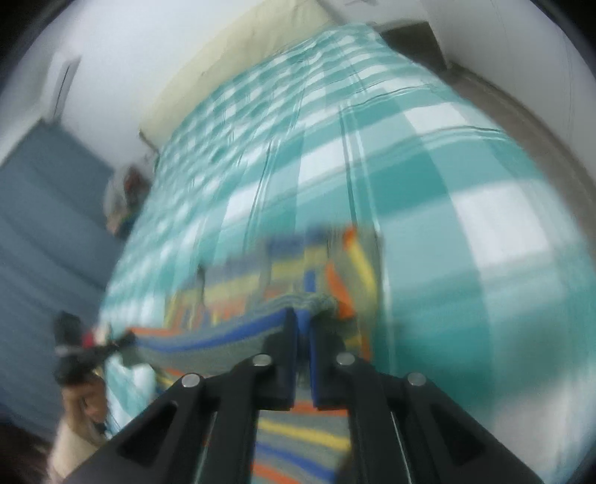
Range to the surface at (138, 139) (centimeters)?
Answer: about 149.4 centimeters
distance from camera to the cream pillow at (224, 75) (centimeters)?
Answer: about 99.0 centimeters
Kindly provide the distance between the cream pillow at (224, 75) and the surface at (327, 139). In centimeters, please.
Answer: about 123.0 centimeters
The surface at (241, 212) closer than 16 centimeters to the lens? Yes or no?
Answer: no
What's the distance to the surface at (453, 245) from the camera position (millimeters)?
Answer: about 147 millimeters
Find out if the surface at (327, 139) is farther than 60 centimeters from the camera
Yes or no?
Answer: no
